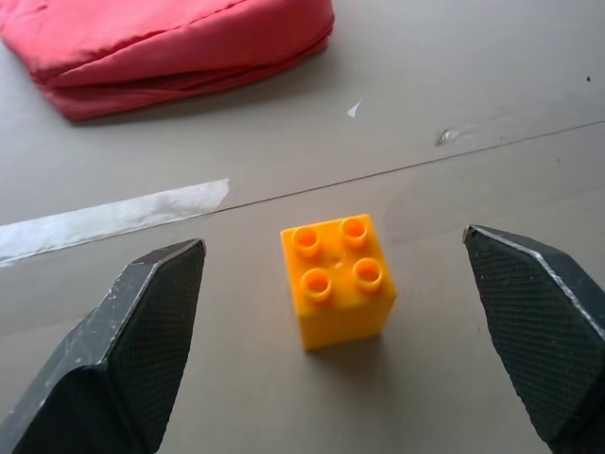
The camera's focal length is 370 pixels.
- How wide is the yellow cube where the fingers would close on it, in inches?
= 1.3
